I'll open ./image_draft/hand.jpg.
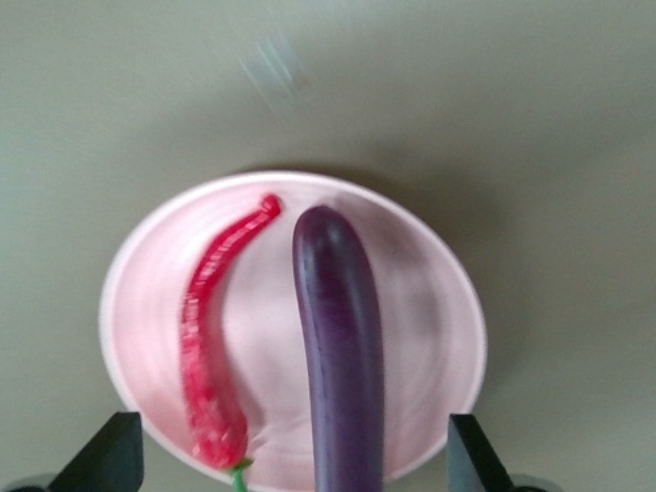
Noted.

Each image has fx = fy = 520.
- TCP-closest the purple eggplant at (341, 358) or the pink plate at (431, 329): The purple eggplant
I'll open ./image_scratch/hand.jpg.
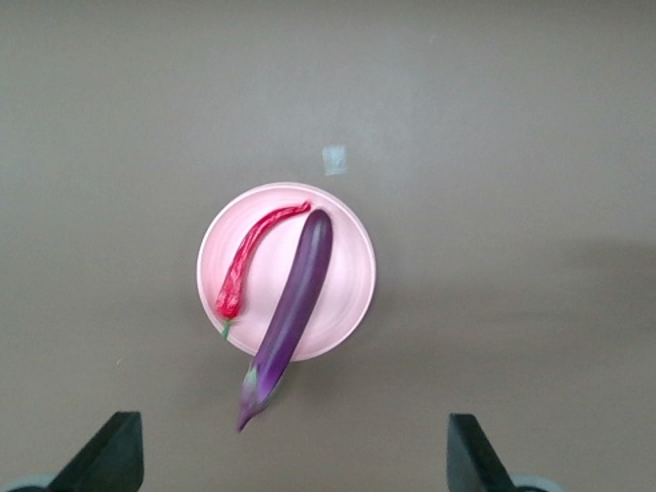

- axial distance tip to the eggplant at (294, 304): 389 mm
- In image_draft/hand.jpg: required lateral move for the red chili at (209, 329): Left
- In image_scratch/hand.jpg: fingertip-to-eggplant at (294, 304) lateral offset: Left: 29 mm
